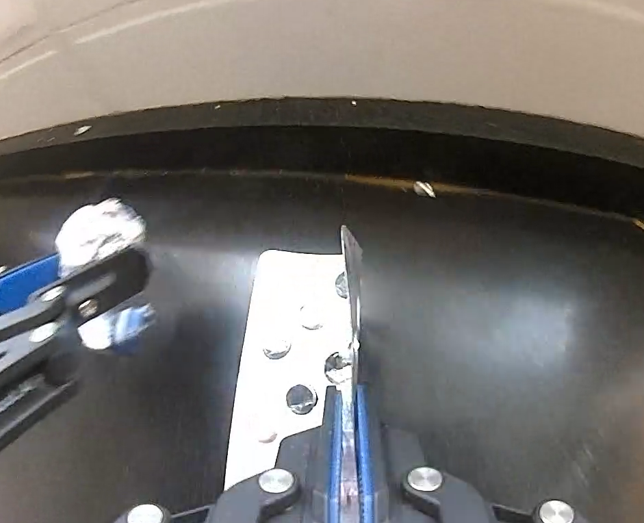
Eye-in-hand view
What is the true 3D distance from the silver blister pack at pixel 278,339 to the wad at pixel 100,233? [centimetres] 8.1cm
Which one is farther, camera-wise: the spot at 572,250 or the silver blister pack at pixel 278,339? the spot at 572,250
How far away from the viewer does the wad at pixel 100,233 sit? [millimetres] 147mm
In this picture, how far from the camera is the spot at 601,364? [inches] 5.7in
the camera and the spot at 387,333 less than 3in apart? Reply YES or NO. NO
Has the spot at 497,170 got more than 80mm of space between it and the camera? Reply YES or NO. YES
